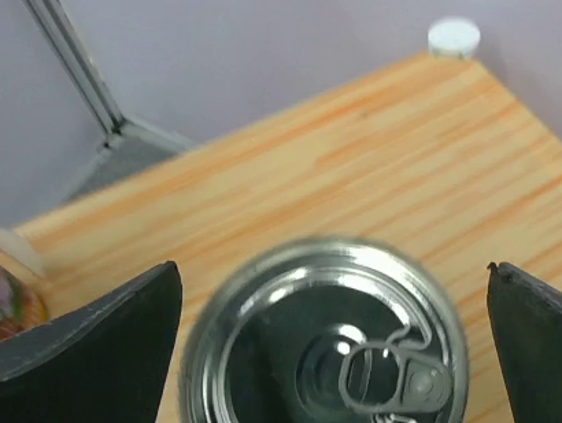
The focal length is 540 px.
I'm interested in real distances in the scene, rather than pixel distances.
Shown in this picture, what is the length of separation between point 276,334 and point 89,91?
77.8 centimetres

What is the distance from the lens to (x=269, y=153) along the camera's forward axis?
34.0 cm

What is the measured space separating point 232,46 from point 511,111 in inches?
13.91

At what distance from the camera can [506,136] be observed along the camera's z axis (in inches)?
12.09

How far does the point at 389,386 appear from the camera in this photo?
0.479ft

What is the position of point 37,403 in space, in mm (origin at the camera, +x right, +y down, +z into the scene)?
(-37, 29, 84)

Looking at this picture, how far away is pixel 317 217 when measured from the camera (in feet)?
1.007

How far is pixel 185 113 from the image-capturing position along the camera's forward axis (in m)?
0.771

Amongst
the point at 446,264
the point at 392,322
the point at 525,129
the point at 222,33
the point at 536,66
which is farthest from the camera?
the point at 222,33

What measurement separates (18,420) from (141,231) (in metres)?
0.252

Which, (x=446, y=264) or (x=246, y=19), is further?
(x=246, y=19)

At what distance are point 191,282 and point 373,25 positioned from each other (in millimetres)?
277

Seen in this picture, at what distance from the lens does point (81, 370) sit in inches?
3.84

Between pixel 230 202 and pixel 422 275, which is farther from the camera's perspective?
pixel 230 202

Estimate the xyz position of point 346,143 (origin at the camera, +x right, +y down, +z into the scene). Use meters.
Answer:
(0.041, -0.042, 0.332)

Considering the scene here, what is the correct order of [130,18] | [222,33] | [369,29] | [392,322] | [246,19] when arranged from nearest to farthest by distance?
[392,322] → [369,29] → [246,19] → [222,33] → [130,18]

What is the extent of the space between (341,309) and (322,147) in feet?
0.609

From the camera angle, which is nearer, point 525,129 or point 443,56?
point 525,129

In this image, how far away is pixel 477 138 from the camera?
1.021 ft

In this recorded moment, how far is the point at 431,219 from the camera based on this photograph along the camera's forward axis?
0.943 ft

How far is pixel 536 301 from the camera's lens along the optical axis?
0.359 ft

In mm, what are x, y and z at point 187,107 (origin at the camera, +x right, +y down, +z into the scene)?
(-127, -142, 754)

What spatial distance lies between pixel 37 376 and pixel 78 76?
0.818m
